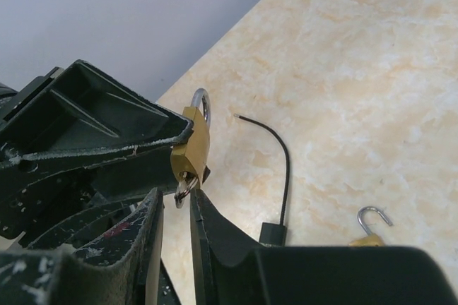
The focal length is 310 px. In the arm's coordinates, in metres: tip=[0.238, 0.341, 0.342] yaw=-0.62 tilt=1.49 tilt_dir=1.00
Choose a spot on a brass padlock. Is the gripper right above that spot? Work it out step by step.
Brass padlock: pixel (191, 152)
Spot straight below the gripper: (320, 294)
Error right in the picture ≈ 0.013 m, after correcting for the viewing angle (in raw pixels, the point is left of the landing spot)
Error up in the picture ≈ 0.015 m
Picture right, in the arm's axes = (cos(yaw), sin(yaw)) = (cos(-0.62), sin(-0.62)) = (0.814, -0.581)
Picture up, in the arm's axes = (-sin(yaw), cos(yaw)) = (0.581, 0.814)
Move = error right × picture right + error up × picture up = 0.013 × (0.814, -0.581) + 0.015 × (0.581, 0.814) = (0.019, 0.005) m
Target = tip + move = (0.238, 0.341) + (0.019, 0.005) = (0.257, 0.346) m
Length of the move = √(0.019² + 0.005²) = 0.01965 m
Lined up (within 0.02 m)? 0.01965 < 0.02, so yes
